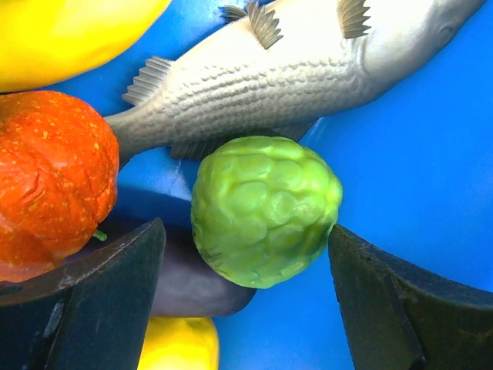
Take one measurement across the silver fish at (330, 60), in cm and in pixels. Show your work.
Real size: about 14.4 cm
Edges: (125, 99), (452, 37)
Apparent size = sqrt((452 - 125)^2 + (99 - 37)^2) = 333 px
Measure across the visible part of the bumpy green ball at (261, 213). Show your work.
Real size: about 6.7 cm
Edges: (241, 284), (284, 138)
Apparent size = sqrt((284 - 241)^2 + (284 - 138)^2) = 152 px
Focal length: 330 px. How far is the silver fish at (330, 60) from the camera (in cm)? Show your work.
Distance = focal length * real size / apparent size = 330 * 14.4 / 333 = 14.3 cm
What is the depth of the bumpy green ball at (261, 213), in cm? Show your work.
Distance = focal length * real size / apparent size = 330 * 6.7 / 152 = 14.5 cm
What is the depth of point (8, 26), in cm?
11.5
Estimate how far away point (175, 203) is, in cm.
19.4
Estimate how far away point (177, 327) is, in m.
0.185
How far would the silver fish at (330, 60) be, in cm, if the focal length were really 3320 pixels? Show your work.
Distance = focal length * real size / apparent size = 3320 * 14.4 / 333 = 143.6 cm
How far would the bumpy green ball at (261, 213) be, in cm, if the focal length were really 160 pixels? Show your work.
Distance = focal length * real size / apparent size = 160 * 6.7 / 152 = 7.1 cm
